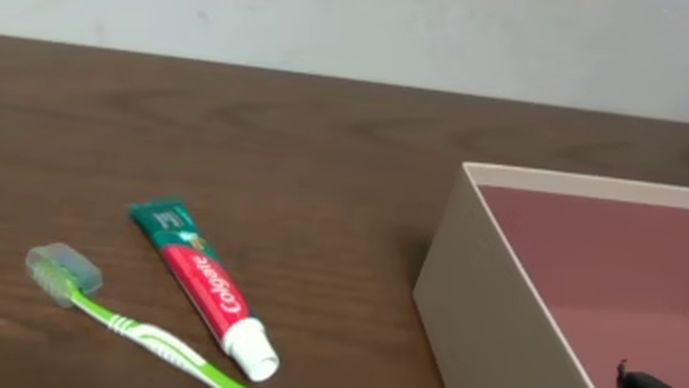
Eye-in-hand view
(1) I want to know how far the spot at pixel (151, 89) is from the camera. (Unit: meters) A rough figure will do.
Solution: 0.53m
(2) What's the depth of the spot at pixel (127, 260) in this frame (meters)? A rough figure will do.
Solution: 0.35m
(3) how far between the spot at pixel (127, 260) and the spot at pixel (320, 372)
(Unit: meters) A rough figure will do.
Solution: 0.12m
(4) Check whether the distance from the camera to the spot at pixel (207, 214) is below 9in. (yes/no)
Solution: no
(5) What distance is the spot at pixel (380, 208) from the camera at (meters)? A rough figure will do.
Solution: 0.46m
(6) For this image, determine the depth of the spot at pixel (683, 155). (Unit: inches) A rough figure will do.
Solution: 26in
